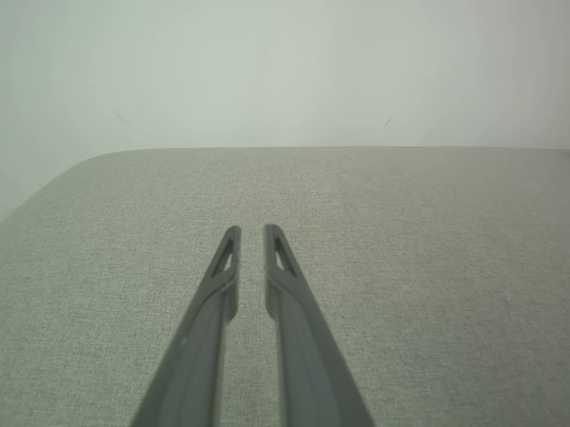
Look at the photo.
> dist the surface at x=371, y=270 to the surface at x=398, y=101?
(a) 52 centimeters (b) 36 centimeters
(a) 52 centimeters
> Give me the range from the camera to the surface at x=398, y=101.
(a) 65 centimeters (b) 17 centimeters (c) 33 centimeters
(a) 65 centimeters
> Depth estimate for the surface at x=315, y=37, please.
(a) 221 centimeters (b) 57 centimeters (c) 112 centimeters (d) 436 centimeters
(b) 57 centimeters
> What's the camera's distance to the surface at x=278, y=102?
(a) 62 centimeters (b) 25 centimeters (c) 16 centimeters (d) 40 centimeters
(a) 62 centimeters
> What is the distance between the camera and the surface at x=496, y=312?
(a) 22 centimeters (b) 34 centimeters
(a) 22 centimeters
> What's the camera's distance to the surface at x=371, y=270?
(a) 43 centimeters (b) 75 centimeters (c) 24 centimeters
(c) 24 centimeters
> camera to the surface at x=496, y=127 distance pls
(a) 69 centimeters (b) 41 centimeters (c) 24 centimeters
(a) 69 centimeters
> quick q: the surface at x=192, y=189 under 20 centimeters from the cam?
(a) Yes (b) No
(b) No
